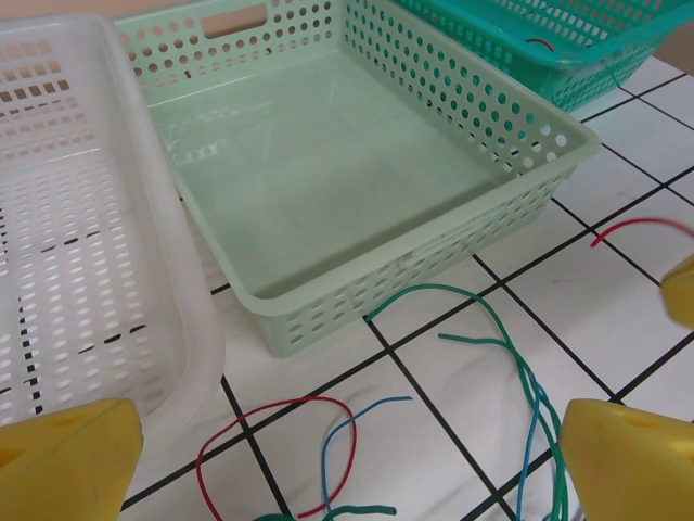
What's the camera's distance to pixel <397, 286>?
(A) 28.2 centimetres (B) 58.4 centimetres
A
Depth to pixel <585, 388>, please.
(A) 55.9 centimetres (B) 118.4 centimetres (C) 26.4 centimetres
C
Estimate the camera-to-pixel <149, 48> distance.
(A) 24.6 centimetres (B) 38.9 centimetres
B
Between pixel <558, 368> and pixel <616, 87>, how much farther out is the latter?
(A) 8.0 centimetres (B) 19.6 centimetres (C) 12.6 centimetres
B
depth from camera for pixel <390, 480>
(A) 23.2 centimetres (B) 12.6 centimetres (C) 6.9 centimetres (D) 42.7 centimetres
A
